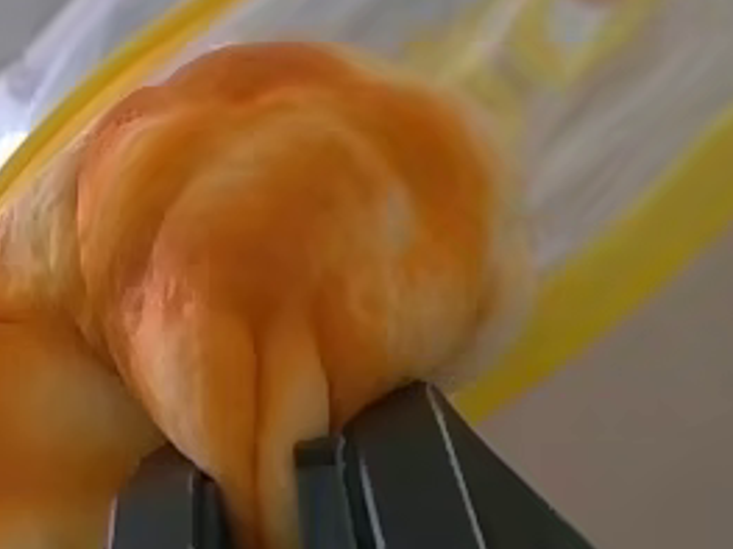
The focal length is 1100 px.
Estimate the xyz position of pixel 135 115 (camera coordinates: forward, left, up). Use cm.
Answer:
(10.1, 2.1, 1.5)

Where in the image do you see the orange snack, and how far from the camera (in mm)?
(241, 271), 80 mm

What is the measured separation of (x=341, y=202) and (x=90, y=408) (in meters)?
0.030

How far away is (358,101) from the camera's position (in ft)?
0.307

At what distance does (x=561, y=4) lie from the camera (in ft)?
0.656

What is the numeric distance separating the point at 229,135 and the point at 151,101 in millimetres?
15

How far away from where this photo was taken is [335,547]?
0.068m

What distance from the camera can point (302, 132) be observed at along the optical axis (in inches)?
3.50

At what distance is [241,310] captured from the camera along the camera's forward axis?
79mm

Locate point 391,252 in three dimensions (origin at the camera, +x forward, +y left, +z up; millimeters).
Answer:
(84, -2, 2)

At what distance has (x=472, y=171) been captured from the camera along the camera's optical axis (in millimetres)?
91

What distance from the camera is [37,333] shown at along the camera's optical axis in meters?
0.098

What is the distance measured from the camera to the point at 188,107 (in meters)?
0.098
